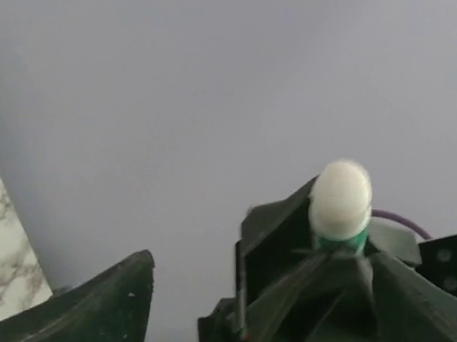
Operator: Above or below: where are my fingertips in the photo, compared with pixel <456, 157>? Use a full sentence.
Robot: The fingertips appear below pixel <456, 157> in the photo.
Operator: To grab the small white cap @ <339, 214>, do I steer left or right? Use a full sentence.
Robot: Relative to my fingers, the small white cap @ <339, 214> is on my right.
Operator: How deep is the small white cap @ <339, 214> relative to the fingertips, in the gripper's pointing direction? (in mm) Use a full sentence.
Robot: The forward offset of the small white cap @ <339, 214> from the gripper's fingertips along the gripper's pointing direction is 15 mm.
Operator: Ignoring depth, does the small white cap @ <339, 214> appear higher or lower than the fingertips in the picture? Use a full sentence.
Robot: In the picture, the small white cap @ <339, 214> appears higher than the fingertips.
